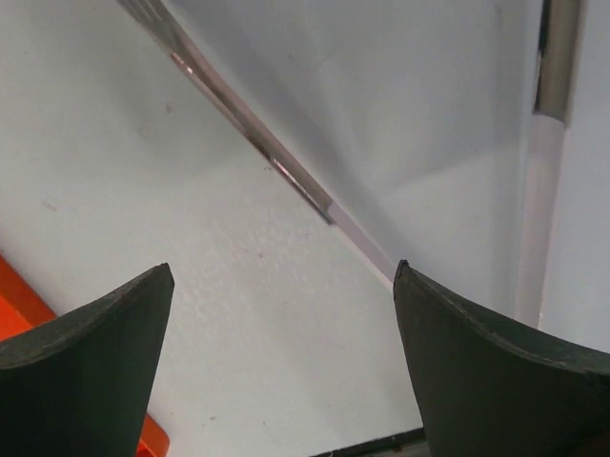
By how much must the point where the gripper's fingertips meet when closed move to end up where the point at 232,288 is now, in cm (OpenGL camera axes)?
(-2.8, -1.3, -5.3)

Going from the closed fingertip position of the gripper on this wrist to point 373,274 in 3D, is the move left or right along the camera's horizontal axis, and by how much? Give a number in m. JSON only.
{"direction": "right", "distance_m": 0.041}

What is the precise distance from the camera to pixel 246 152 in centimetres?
17.1

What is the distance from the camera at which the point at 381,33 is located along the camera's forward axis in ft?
0.492

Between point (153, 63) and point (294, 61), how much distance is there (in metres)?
0.054

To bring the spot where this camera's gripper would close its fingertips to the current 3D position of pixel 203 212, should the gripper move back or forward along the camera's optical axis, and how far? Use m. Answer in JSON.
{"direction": "forward", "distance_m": 0.034}

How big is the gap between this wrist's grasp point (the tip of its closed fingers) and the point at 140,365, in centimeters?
5.6

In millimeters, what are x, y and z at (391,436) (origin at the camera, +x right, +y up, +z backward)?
(53, -128, -254)

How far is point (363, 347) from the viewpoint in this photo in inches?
8.64

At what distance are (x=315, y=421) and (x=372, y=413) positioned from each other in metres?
0.034

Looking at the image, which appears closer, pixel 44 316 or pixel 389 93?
pixel 389 93

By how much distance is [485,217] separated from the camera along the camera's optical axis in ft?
0.603

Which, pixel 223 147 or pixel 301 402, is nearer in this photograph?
pixel 223 147

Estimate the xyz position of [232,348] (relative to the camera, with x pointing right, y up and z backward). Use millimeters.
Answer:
(-40, -65, -221)

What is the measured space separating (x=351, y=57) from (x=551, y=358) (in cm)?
12.1

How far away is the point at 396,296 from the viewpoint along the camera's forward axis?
0.147m

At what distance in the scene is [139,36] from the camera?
150 millimetres

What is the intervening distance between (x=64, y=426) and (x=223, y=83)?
0.413 feet

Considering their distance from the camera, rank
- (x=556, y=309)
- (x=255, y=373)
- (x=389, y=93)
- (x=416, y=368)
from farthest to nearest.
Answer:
(x=255, y=373) > (x=556, y=309) > (x=389, y=93) > (x=416, y=368)

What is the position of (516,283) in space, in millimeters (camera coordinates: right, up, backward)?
(100, -26, -200)

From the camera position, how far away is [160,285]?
0.133m

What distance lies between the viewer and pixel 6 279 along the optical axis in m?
0.192

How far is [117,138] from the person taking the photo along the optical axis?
16.8 centimetres

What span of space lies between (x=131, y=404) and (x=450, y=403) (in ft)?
0.271

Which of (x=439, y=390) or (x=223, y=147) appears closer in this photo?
(x=439, y=390)

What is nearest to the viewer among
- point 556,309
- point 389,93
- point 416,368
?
point 416,368

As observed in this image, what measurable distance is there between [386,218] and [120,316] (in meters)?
0.120
